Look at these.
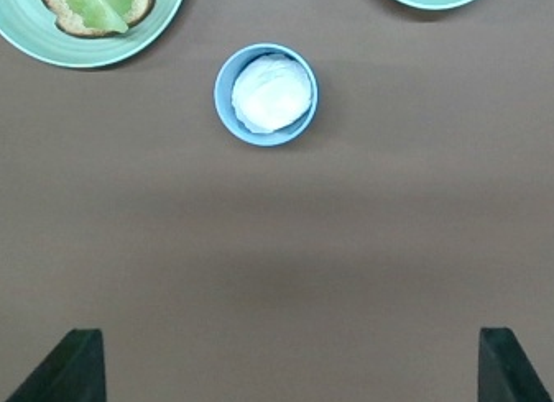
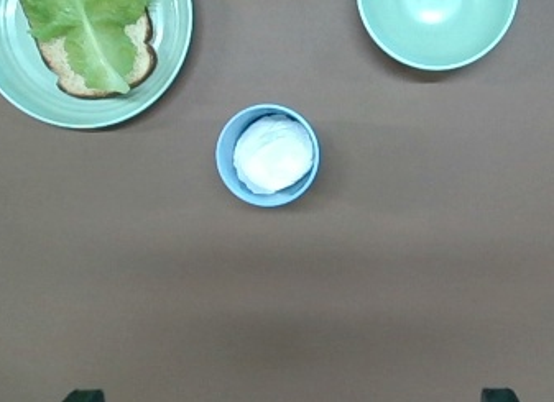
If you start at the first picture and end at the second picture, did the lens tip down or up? up
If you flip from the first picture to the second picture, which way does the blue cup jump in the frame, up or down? down
